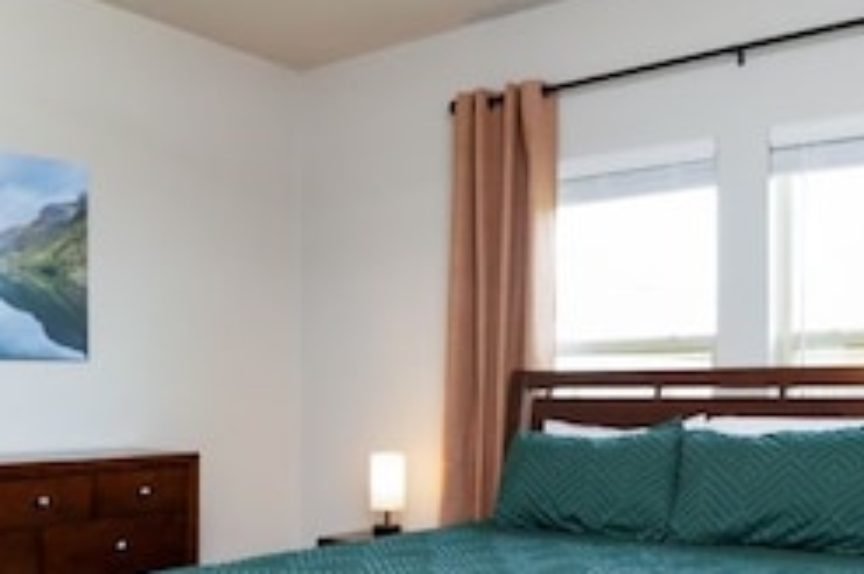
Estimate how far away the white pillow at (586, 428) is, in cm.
398.8
